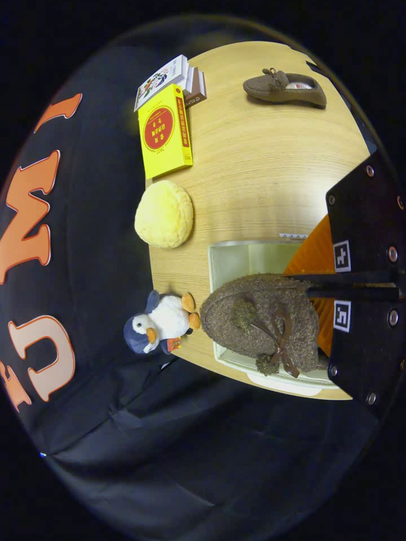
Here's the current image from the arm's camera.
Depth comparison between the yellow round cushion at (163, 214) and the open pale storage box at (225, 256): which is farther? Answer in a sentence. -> The yellow round cushion sits farther back.
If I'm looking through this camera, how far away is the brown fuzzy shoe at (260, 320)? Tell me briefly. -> Roughly 117 millimeters from the viewpoint.
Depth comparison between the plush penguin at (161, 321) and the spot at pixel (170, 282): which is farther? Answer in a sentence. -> The farther one is the spot at pixel (170, 282).
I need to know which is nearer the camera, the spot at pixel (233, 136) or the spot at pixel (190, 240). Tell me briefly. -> Going with the spot at pixel (233, 136).
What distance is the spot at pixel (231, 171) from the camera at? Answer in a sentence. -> I'd estimate 381 millimeters.
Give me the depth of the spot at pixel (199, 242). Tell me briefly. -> Close to 478 millimeters.
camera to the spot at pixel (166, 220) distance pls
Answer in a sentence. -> It's roughly 393 millimeters from the lens.
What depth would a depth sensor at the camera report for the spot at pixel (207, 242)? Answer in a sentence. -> It's roughly 461 millimeters from the lens.
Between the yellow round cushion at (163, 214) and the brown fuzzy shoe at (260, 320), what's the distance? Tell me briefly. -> Just about 346 millimeters.
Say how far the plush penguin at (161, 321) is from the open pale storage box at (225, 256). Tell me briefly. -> ~278 millimeters
